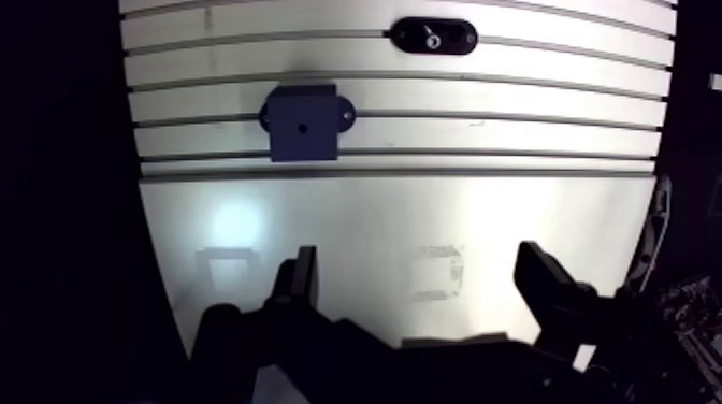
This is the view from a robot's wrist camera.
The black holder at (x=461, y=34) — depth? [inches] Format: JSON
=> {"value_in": 17.3}
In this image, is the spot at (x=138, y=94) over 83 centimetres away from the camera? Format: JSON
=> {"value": false}
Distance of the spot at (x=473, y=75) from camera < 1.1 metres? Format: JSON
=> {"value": true}
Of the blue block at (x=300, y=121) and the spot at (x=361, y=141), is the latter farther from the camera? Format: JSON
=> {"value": true}
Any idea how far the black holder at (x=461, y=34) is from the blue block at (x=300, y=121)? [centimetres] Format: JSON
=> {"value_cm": 21.5}
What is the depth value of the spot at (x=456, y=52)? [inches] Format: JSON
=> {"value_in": 17.9}
